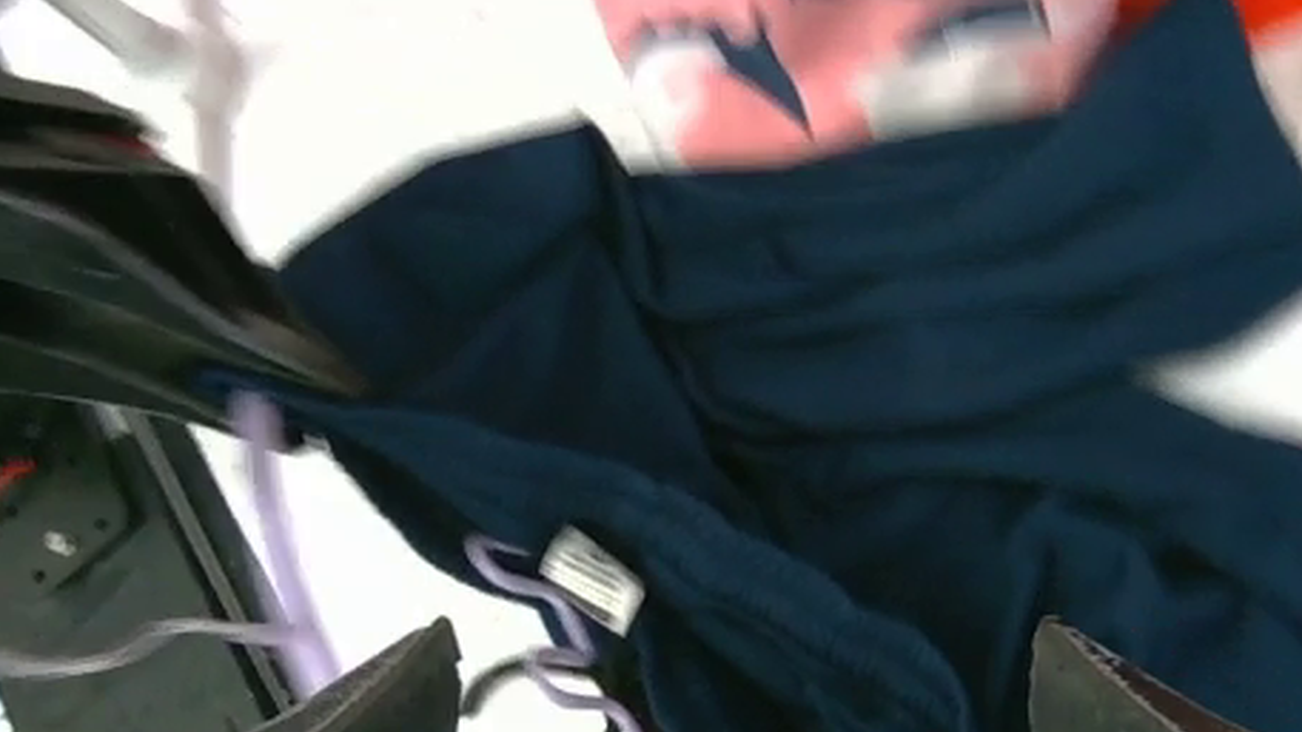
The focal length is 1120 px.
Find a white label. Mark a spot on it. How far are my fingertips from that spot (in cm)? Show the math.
Where the fingertips would meet: pixel (746, 653), depth ≈ 14.9 cm
White label: pixel (579, 565), depth ≈ 34.8 cm
Forward = object depth - fingertip depth = 34.8 - 14.9 = 19.9 cm
Right of the fingertips ≈ -5.5 cm
Down from the fingertips ≈ 0.0 cm
Straight-line distance = sqrt(forward^2 + right^2 + down^2) = sqrt(19.9^2 + (-5.5)^2 + 0.0^2) = 20.6 cm
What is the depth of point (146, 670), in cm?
50.1
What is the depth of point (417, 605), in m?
0.472
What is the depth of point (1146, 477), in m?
0.365
